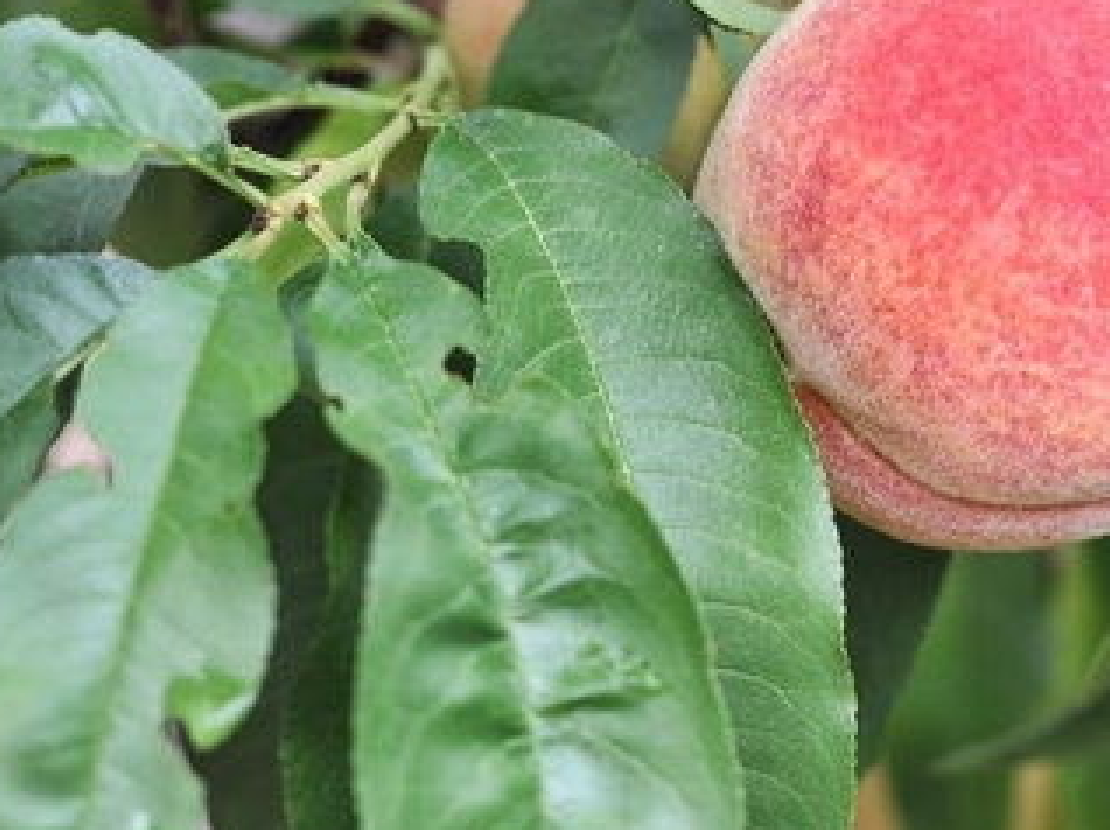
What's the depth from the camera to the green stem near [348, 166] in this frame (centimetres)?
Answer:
39.3 centimetres
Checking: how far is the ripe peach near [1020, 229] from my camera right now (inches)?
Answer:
14.7 inches
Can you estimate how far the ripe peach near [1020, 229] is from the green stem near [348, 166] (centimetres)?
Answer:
8.1 centimetres
